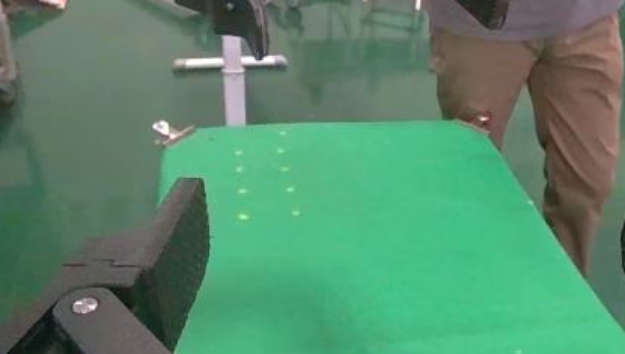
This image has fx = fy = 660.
**In this photo, does the surface at <8, 235> lie less than 85 cm from the point the shot was taken from?
(A) No
(B) Yes**
(A) No

**In this photo, does the surface at <362, 317> lie less than 50 cm from the point the shot was taken from?
(A) No
(B) Yes**
(A) No

**In this photo, does the surface at <583, 0> lie less than 44 cm from the point the shot was taken from?
(A) Yes
(B) No**
(B) No

**In this photo, does the surface at <196, 151> lie less than 170 cm from the point the shot was taken from?
(A) No
(B) Yes**
(B) Yes

**In this photo, does the surface at <330, 163> lie less than 80 cm from the point the shot was taken from?
(A) Yes
(B) No**
(B) No

**In this photo, does the surface at <68, 205> lie less than 300 cm from the point the shot was taken from?
(A) No
(B) Yes**
(B) Yes

**how far is the surface at <68, 205> from the surface at <196, 151> in real life
(A) 53.3 cm
(B) 22.1 cm
(C) 34.3 cm
(D) 82.9 cm**
(D) 82.9 cm

**Can you tell how far the surface at <101, 76> is from the camera?
(A) 128.4 cm
(B) 246.3 cm
(C) 472.6 cm**
(B) 246.3 cm

